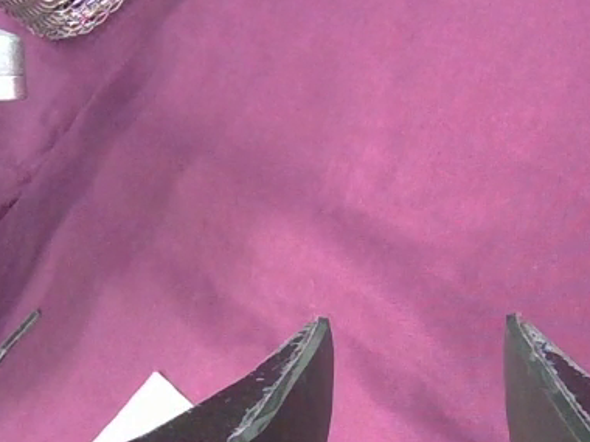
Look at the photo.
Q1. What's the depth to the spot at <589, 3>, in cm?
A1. It's about 28.8 centimetres away.

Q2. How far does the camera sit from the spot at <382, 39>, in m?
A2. Looks like 0.319 metres.

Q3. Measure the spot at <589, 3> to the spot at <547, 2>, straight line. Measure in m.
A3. The distance is about 0.019 metres.

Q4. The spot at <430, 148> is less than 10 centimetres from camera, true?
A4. No

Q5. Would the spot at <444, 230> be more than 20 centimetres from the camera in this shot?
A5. Yes

